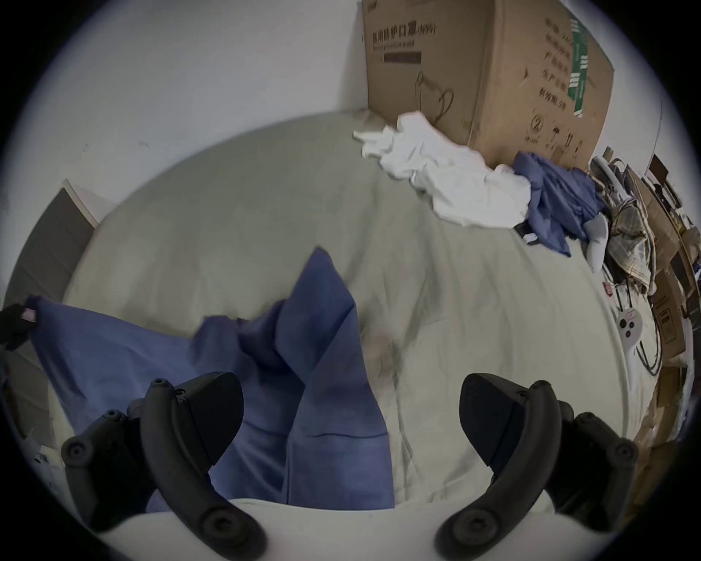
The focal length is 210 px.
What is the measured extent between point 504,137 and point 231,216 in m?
0.465

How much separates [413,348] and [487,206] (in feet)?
0.686

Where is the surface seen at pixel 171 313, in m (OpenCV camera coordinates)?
(-0.214, 0.039, 0.187)

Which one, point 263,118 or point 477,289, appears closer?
point 477,289

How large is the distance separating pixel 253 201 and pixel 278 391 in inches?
10.66

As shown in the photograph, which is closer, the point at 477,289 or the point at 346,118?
the point at 477,289

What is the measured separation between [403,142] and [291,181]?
209mm

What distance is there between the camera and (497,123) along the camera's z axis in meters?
0.211

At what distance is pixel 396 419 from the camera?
13.1cm

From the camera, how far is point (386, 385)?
0.478 ft

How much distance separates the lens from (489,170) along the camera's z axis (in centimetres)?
23.9

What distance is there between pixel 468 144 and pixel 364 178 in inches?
7.61

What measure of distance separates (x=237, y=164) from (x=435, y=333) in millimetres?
506

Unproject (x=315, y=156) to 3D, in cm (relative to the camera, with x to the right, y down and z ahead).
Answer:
(-6.9, -24.6, 35.9)

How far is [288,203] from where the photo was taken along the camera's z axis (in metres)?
0.273

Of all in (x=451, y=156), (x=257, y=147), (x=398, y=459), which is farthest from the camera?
(x=257, y=147)

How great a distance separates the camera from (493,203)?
0.221 metres

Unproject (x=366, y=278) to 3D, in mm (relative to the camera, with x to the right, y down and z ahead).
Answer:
(16, -3, 198)

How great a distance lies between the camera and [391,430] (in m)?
0.127

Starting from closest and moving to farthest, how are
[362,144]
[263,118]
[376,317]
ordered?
[376,317] → [362,144] → [263,118]

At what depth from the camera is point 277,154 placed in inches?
15.24

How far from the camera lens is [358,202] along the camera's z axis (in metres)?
0.262

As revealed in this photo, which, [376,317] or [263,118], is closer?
[376,317]
